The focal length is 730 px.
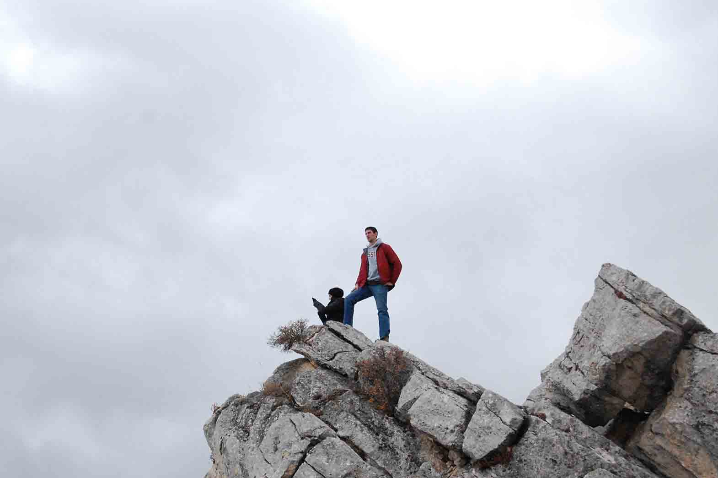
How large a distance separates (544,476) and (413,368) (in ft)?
18.9

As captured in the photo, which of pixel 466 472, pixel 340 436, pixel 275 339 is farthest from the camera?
pixel 275 339

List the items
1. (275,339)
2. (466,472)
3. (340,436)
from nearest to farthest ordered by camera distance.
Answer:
(466,472) → (340,436) → (275,339)

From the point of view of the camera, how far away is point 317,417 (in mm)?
22242

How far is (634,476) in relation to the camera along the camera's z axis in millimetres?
18764

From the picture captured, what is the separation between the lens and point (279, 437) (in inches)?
863

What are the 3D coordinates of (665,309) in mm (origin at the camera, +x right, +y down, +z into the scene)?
(8843, 2046, 20745)

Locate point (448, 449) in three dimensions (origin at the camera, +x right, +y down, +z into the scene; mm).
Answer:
(2592, 6089, 20829)

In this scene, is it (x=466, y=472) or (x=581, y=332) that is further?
(x=581, y=332)

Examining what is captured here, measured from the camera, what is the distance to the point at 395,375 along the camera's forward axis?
2331cm

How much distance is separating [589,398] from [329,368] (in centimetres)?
859

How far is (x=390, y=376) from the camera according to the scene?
76.3 ft

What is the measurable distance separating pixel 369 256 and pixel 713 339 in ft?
41.2

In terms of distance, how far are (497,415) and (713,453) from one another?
5.71 m

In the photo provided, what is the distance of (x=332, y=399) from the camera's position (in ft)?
75.6

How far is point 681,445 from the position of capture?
64.2 ft

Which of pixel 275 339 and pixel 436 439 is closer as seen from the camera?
pixel 436 439

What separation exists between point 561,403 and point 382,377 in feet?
18.4

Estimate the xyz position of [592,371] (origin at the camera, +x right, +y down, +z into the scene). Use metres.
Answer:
(6.99, 3.96, 21.50)

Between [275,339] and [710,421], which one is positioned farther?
[275,339]

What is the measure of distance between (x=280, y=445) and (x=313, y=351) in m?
4.76

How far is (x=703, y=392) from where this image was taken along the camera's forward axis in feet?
64.1

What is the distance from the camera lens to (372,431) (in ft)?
71.4
